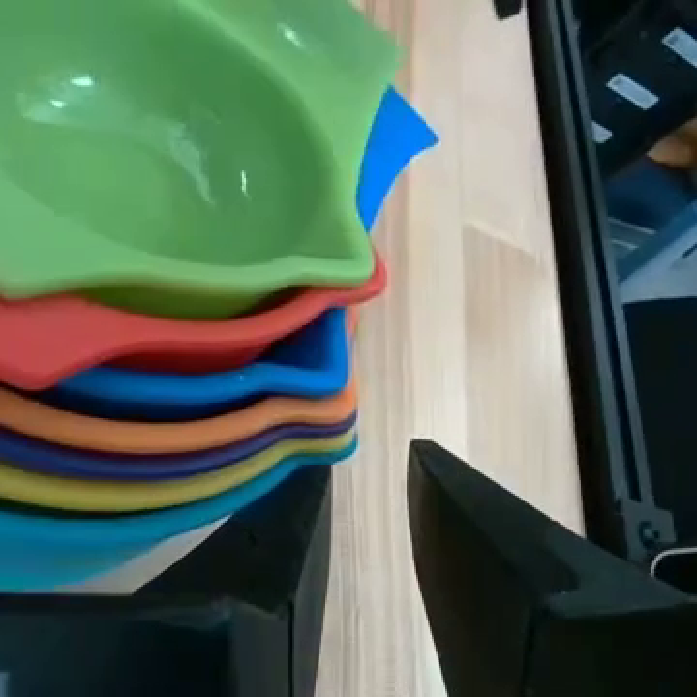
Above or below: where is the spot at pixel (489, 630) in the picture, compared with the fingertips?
below

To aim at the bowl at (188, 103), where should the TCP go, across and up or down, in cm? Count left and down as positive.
(3.0, -5.9)

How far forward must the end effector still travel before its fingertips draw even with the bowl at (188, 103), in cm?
1.8

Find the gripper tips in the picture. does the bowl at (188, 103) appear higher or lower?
higher

